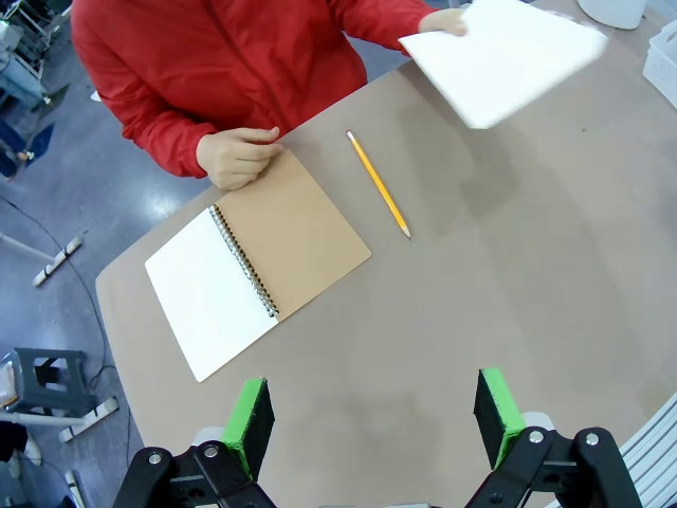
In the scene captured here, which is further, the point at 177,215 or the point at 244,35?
the point at 177,215

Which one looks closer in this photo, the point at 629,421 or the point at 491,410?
the point at 491,410

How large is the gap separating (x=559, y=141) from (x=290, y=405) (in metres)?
0.482

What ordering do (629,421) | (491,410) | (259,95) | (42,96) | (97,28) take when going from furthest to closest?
(42,96) > (259,95) > (97,28) > (629,421) > (491,410)

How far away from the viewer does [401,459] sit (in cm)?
37.6

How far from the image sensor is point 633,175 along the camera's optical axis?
39.5 cm

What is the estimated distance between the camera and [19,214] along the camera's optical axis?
213.2 centimetres

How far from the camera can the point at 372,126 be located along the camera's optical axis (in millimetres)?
514

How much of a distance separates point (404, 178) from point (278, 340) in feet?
0.840

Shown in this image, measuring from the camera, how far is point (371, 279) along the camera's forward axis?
0.448 meters

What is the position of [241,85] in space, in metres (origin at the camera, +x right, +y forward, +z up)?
(-0.146, 0.538, 0.266)

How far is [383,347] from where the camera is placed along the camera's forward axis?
420 mm

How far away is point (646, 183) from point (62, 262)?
244.6cm

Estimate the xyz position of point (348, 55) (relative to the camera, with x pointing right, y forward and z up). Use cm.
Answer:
(2.1, 62.4, 36.3)

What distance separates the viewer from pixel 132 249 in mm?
563

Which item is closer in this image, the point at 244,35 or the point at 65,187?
the point at 244,35

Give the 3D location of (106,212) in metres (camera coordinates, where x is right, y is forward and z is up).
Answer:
(-1.249, 1.812, 0.247)

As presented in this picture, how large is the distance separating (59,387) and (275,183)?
1.839m

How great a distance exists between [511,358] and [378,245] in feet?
0.670

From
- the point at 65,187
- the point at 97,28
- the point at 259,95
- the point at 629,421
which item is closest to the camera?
the point at 629,421

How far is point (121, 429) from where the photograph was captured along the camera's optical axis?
1.422 meters

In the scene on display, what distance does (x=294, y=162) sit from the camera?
0.526 m

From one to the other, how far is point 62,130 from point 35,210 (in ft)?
2.188
